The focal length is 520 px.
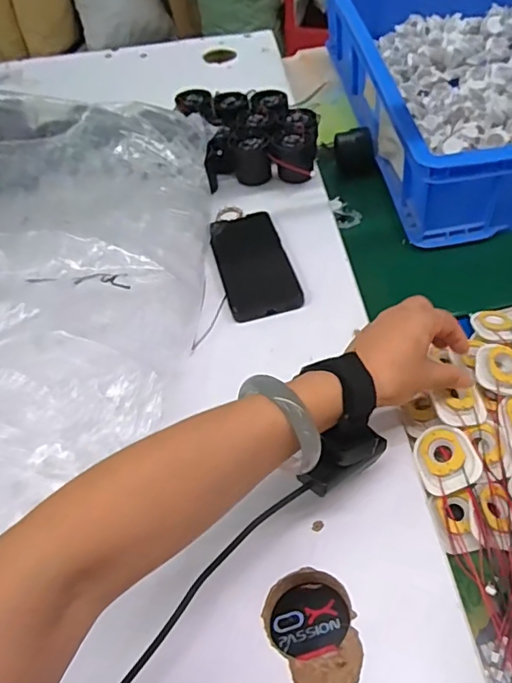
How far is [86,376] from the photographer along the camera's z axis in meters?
0.44

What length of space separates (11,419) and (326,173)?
59.6cm

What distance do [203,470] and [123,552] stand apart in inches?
2.27

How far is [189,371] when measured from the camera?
1.692 ft

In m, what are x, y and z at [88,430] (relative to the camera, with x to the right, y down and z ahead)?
(-0.130, 0.075, 0.433)

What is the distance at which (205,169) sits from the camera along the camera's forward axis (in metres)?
0.68

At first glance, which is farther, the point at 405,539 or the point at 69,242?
the point at 69,242

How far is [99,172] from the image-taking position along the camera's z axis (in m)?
0.67

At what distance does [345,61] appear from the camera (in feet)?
3.08

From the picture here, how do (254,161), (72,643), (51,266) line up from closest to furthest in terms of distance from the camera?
(72,643)
(51,266)
(254,161)

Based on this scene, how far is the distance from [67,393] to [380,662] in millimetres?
306

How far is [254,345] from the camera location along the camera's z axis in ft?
1.73

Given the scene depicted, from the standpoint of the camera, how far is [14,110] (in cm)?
69.8

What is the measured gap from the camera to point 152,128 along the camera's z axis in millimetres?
681

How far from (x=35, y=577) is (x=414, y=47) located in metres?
0.98

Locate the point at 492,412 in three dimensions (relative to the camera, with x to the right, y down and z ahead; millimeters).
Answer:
(207, 62, 427)

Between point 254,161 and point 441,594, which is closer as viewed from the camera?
point 441,594

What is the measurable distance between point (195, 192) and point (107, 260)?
188 millimetres

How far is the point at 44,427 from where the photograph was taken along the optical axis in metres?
0.43

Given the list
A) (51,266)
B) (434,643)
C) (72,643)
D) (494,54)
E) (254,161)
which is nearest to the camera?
(72,643)

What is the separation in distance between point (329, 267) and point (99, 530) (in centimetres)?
41.1

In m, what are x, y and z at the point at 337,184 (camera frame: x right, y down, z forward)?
(0.132, -0.234, 0.842)

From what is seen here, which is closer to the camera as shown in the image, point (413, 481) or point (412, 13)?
point (413, 481)
